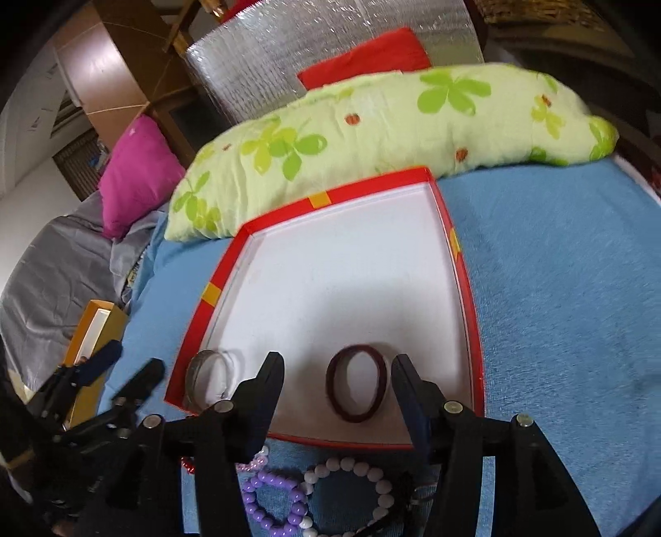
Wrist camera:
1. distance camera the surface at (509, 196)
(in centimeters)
I'd estimate 21.4 cm.
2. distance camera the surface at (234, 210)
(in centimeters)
I'd estimate 36.1 cm.
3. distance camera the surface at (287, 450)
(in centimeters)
I'd estimate 15.4 cm.
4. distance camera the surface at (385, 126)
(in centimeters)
I'd estimate 25.4 cm.
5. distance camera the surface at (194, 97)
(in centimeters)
I'd estimate 67.4 cm.
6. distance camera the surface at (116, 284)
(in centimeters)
I'd estimate 53.3 cm.
